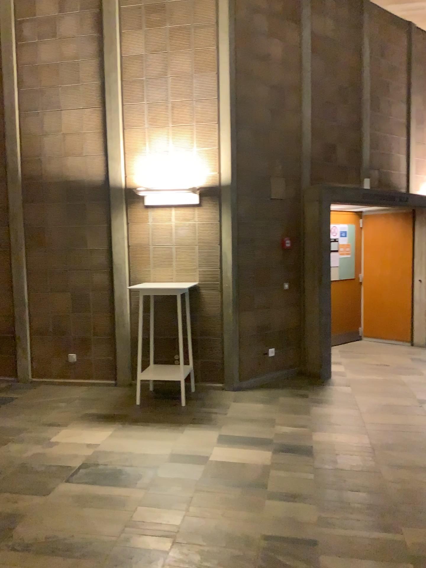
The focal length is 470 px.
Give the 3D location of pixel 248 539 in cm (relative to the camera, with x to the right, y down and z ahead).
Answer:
(19, 139, 251)

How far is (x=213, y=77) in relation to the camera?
4.90 m

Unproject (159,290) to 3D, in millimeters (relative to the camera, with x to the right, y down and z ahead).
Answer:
(-524, 129, 4711)

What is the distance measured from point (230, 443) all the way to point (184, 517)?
104cm

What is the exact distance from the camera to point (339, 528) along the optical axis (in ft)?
8.50

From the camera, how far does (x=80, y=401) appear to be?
4.69m

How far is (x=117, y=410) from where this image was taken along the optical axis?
4449 mm

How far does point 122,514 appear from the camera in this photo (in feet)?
8.98

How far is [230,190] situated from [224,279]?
932 millimetres

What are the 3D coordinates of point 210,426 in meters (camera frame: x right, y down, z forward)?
(-0.01, 1.28, 4.07)

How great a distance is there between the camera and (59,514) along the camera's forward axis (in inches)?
108

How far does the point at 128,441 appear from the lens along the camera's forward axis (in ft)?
12.3

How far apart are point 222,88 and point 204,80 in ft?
0.70

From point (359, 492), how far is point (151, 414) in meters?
2.04

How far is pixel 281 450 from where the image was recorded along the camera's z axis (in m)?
3.57

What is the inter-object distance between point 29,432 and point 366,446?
108 inches

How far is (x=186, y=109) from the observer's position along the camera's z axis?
4965 millimetres
